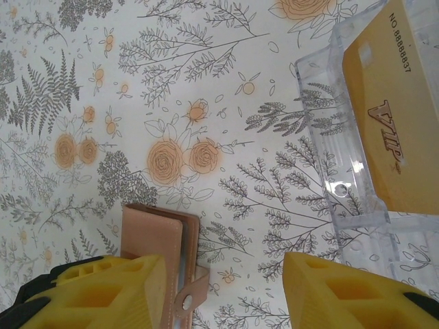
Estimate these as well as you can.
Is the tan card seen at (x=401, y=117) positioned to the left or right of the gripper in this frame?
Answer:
right
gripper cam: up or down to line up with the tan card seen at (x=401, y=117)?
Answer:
up
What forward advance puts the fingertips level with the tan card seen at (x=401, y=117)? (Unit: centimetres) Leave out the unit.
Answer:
3.7
